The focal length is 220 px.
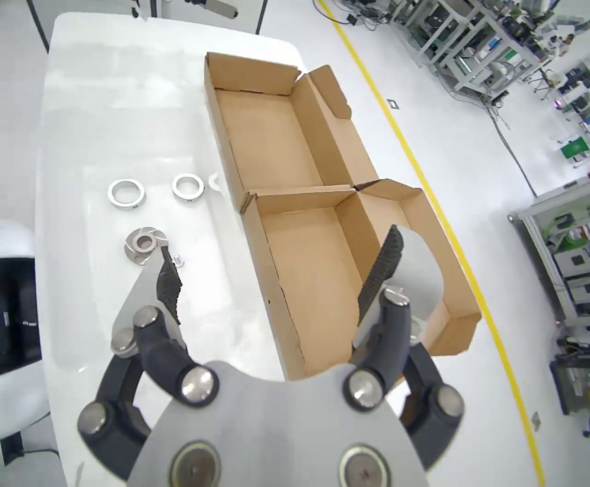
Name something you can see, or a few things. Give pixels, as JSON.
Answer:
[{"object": "rings", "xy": [126, 193]}]

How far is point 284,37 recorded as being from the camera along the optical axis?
1.894 metres

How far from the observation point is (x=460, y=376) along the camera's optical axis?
1320 millimetres

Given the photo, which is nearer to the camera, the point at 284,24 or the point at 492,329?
the point at 492,329

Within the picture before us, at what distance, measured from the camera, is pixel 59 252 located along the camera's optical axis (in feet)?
0.927

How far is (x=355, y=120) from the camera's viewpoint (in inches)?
71.27

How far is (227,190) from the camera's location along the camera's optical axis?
0.400 metres

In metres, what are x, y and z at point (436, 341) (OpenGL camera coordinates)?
(0.279, -0.186, -0.386)

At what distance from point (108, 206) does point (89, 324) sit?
0.542ft

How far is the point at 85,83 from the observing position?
0.371 meters

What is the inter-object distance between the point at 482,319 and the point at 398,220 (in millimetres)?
1751

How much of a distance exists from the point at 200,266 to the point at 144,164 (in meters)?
0.197

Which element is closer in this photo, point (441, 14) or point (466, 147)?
point (466, 147)

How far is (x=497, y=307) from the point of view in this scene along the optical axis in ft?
5.442

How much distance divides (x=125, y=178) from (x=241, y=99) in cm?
29.9

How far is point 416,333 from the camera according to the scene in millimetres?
82

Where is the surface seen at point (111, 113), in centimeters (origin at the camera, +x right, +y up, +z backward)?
(-29.9, 22.2, -37.1)

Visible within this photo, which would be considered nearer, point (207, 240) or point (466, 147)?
point (207, 240)
